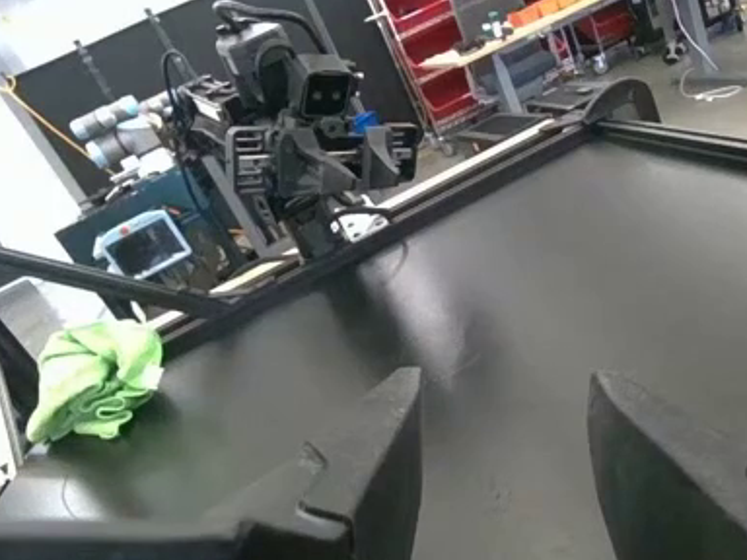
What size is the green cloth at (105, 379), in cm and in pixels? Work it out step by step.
Actual size: about 11.2 cm
Opposite edges: (39, 383), (157, 377)
Size in pixels = sqrt((157 - 39)^2 + (383 - 377)^2) = 118 px
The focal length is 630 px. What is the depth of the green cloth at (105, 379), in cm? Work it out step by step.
Depth = focal length * actual size / size in pixels = 630 * 11.2 / 118 = 59.8 cm
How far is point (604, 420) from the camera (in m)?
0.095
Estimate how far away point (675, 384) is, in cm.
35.7
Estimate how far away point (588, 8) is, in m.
2.741
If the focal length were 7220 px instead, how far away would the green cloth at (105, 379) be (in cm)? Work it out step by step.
Depth = focal length * actual size / size in pixels = 7220 * 11.2 / 118 = 685.3 cm
